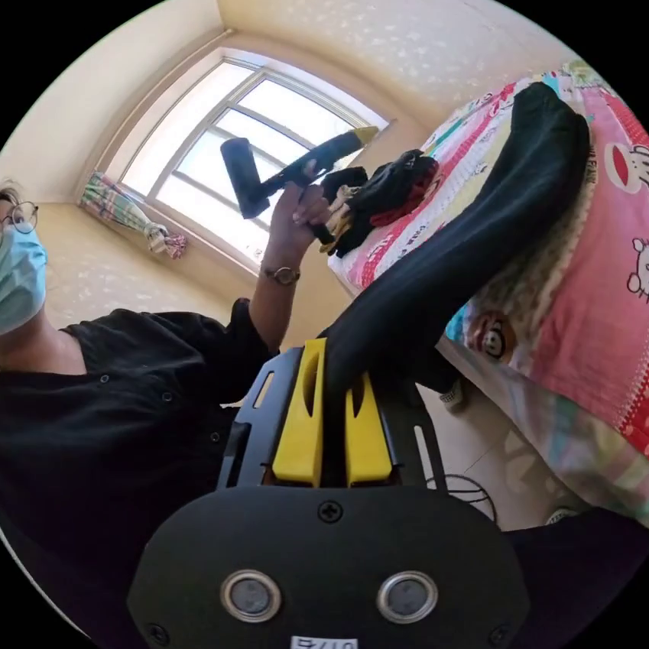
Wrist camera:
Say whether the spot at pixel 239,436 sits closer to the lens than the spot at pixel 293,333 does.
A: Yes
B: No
A
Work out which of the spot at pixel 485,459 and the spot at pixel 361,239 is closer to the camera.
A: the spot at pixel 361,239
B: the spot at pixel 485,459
B
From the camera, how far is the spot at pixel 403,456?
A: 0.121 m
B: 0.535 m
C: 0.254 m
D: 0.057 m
D
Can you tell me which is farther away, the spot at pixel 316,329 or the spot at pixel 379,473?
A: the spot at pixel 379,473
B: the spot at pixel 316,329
B
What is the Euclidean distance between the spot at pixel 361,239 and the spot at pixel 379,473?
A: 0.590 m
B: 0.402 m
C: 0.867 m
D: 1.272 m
C
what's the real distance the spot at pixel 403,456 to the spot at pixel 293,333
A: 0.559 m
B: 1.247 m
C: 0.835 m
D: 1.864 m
D
